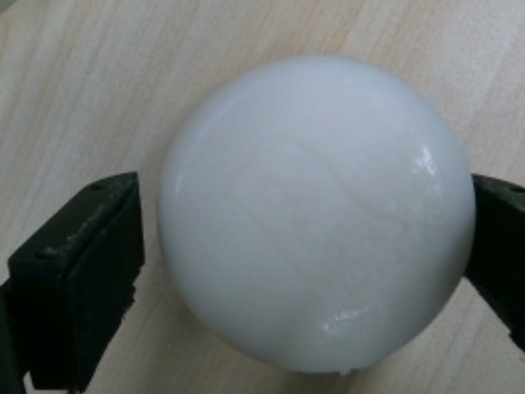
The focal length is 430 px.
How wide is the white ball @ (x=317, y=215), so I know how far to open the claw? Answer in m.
about 0.058 m
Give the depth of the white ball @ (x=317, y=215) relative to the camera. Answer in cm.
about 7.6 cm
